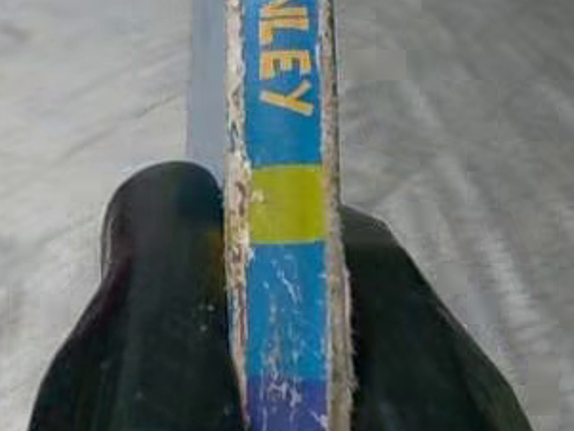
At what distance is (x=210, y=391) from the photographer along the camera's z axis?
6.2 cm

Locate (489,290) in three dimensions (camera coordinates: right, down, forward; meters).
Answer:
(0.151, 0.056, 0.610)

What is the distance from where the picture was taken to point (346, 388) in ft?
0.213

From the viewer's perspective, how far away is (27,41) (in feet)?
3.179

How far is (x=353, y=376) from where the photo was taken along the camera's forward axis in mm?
67

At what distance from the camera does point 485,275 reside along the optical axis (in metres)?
0.624

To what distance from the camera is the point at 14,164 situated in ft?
2.465

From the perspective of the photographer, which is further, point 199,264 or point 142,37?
point 142,37

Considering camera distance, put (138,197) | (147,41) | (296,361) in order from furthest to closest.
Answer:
1. (147,41)
2. (138,197)
3. (296,361)

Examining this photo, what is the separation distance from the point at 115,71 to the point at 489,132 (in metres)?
0.427

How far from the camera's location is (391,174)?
2.390 ft

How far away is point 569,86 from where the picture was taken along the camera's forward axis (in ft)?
2.824

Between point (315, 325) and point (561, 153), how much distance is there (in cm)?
74.4

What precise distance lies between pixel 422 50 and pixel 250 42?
2.925 ft

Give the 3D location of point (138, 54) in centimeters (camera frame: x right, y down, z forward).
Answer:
(-18.4, -20.0, 93.3)

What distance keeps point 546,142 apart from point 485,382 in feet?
2.453

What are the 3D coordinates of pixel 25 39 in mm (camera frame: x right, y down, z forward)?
(-343, -232, 974)

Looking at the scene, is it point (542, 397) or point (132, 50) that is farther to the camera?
point (132, 50)

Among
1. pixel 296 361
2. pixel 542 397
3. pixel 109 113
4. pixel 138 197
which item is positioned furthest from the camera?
pixel 109 113

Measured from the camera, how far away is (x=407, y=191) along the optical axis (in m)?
0.707

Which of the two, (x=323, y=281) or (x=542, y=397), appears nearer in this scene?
(x=323, y=281)

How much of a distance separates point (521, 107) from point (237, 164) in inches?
31.66
